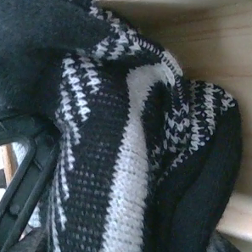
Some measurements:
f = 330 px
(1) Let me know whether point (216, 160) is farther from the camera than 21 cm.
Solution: No.
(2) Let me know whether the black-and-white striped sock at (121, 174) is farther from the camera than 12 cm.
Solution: No.
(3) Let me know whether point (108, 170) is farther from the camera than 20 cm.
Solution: No.
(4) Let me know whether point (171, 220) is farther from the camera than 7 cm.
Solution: Yes.
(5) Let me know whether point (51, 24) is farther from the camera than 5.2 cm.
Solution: Yes.
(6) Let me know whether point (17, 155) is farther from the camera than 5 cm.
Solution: Yes.
